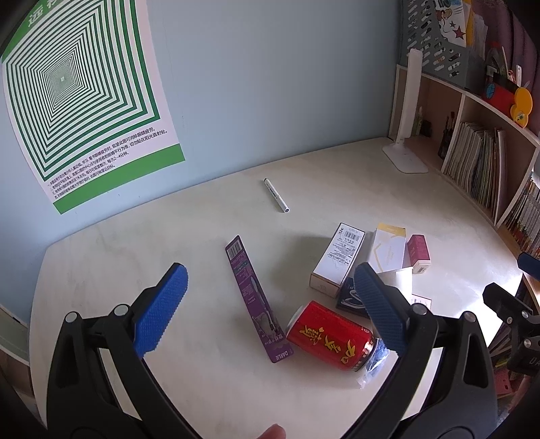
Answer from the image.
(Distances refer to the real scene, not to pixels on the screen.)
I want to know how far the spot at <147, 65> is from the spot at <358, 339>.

23.1in.

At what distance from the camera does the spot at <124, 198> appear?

18.7in.

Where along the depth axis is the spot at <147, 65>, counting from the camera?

11.7in.

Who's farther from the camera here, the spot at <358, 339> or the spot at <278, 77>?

The spot at <278, 77>.

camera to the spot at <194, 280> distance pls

13.0in.

